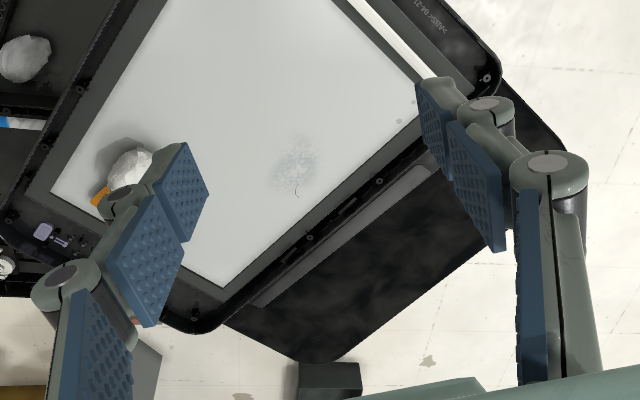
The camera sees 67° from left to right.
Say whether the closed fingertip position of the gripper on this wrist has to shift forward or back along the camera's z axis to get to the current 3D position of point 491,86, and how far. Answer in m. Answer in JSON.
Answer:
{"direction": "forward", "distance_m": 0.229}

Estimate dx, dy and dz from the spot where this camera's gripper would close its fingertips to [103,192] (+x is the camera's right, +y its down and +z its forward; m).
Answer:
(-0.191, 0.007, 0.264)

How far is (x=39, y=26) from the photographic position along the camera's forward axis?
18.97 inches

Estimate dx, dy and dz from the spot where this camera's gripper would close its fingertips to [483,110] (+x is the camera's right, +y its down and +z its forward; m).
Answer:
(0.051, -0.012, -0.033)

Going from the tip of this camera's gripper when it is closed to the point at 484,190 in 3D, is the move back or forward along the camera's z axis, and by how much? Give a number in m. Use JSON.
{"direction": "back", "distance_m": 0.055}

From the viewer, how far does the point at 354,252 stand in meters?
0.52

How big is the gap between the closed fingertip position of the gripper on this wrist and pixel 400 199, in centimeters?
32.7

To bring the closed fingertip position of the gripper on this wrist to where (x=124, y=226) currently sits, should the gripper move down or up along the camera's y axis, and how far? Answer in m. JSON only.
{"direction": "down", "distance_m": 0.021}

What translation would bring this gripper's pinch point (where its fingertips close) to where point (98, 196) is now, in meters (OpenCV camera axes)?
(-0.196, 0.011, 0.266)

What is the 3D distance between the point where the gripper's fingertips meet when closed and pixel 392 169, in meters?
0.28

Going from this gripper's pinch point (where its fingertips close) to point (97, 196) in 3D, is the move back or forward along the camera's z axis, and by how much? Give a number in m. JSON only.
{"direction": "forward", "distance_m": 0.266}

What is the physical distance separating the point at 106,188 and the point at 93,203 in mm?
22

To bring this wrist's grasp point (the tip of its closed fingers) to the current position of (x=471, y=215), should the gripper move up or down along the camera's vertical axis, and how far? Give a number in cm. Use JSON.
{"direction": "down", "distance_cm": 1.8}

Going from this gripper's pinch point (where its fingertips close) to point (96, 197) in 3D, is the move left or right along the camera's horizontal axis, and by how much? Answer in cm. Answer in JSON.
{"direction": "left", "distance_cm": 19.8}

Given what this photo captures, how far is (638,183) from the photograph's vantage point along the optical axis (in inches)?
48.74

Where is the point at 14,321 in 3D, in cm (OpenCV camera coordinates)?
(-87.8, 34.9, 138.0)

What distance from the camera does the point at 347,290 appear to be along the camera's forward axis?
1.809 feet

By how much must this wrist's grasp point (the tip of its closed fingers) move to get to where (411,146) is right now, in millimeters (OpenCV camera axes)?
(88, -35, 269)
